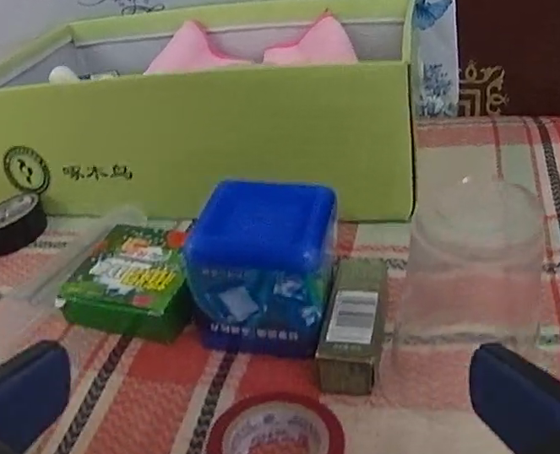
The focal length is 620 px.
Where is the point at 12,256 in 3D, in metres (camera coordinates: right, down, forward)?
(-0.159, 0.019, 0.350)

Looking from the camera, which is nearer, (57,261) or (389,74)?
(389,74)

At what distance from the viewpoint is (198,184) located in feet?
1.133

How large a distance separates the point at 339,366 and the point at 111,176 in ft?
0.619

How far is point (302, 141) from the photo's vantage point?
31.6cm

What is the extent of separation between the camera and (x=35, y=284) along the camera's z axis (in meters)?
0.322

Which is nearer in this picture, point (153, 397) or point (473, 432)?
point (473, 432)

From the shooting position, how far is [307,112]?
0.306m

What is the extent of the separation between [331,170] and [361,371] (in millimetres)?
123

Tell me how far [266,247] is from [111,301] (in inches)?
3.29

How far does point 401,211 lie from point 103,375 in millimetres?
173

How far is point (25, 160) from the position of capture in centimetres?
36.3

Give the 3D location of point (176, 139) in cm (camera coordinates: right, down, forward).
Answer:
(-5.5, -4.7, 33.1)

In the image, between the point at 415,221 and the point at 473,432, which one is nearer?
the point at 473,432

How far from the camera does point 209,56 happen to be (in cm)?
45.0

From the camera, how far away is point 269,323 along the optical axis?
0.252 metres

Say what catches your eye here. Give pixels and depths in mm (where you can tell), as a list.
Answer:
- blue-lidded tub [261,263]: 237 mm
- red tape roll [275,449]: 222 mm
- light green open box [198,145]: 330 mm
- clear cup [472,272]
- small olive box [354,322]: 245 mm

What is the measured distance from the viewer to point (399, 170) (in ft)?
1.034
